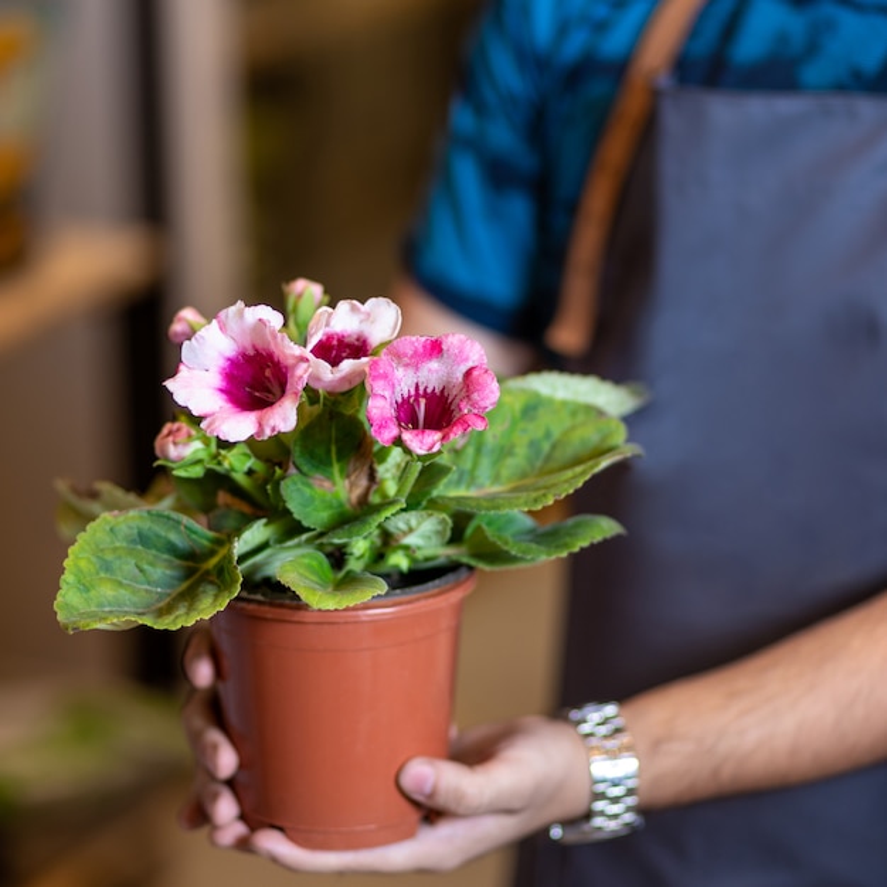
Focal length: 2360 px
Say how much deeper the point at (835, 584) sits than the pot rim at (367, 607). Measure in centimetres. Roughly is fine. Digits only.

21

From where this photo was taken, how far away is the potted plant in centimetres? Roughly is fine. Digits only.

100

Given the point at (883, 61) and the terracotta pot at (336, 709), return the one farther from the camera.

point at (883, 61)

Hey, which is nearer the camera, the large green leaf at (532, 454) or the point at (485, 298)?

large green leaf at (532, 454)

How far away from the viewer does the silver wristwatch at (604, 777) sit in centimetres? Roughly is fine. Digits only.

116

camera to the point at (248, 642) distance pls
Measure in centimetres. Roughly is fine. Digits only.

106

